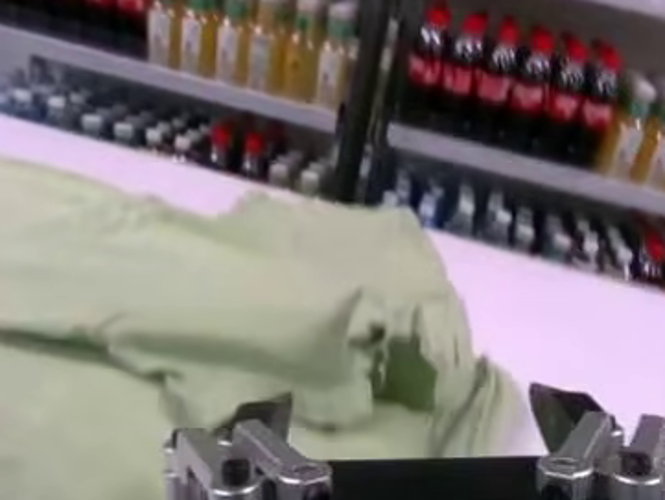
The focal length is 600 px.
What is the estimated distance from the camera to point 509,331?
40.9 cm

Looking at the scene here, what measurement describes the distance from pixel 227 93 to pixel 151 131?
200 mm

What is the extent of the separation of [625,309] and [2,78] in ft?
5.16

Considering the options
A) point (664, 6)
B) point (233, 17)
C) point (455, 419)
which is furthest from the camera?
point (233, 17)

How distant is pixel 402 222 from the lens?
51.5 centimetres

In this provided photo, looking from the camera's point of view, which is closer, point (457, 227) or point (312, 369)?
point (312, 369)

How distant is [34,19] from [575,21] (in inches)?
47.30

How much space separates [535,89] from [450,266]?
82.2 cm

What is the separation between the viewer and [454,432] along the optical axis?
0.30m

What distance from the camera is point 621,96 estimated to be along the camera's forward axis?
1165 millimetres

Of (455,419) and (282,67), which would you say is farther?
(282,67)

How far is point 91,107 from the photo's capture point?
4.843ft

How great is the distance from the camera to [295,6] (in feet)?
4.21

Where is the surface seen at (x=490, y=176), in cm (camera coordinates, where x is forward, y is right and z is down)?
(144.2, 38.8, -17.9)

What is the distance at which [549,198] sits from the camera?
56.51 inches

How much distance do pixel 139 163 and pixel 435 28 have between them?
80.1 cm

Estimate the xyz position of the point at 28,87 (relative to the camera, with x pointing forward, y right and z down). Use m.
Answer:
(1.520, -0.711, -0.381)

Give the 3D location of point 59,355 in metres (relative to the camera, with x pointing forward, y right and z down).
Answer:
(0.321, -0.137, 0.054)

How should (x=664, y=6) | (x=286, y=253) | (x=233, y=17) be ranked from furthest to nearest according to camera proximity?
(x=233, y=17) → (x=664, y=6) → (x=286, y=253)

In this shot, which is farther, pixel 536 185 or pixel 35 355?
pixel 536 185

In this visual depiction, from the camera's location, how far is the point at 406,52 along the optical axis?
3.937 feet

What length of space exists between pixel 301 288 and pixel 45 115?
1.23m

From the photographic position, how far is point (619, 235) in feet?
4.37
